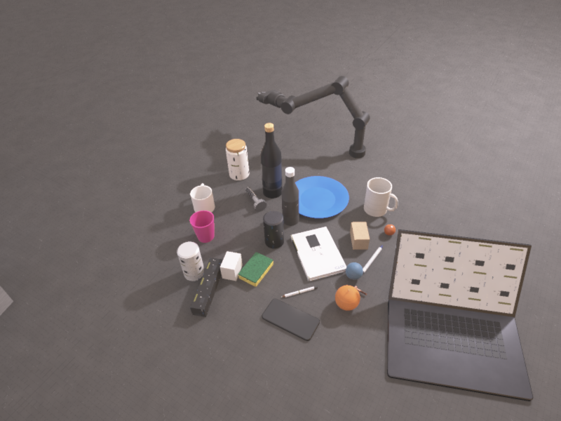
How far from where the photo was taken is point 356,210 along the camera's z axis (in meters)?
1.533

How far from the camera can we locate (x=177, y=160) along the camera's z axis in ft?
5.840

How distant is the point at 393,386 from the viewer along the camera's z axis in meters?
1.076

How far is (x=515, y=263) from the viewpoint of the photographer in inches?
45.55

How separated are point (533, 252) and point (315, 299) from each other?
74.2 cm

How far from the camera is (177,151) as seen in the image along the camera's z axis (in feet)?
5.992

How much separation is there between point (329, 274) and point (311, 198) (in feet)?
1.167

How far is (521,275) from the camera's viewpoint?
1.162 meters

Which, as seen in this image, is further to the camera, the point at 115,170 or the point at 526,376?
the point at 115,170

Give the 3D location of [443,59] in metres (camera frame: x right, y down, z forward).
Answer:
(0.927, -0.856, 2.373)

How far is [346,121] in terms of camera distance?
6.408 feet

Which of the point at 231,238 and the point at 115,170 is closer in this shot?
the point at 231,238

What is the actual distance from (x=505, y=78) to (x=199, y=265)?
1.913 m

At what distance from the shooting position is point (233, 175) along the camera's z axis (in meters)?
1.651

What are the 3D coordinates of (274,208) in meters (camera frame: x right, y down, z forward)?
(-0.022, -0.009, 1.556)

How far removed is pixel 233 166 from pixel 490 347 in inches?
41.18

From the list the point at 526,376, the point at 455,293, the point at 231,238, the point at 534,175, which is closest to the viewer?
the point at 526,376

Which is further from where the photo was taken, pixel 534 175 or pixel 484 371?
pixel 534 175

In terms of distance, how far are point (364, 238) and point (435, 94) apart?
3.688 feet

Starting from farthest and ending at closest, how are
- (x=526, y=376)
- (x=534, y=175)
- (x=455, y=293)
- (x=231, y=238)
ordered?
(x=534, y=175), (x=231, y=238), (x=455, y=293), (x=526, y=376)

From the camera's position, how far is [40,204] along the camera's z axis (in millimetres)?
1607

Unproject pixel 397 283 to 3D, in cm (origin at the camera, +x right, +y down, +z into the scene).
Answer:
(34.4, 21.6, 123.0)

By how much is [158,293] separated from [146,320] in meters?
0.094
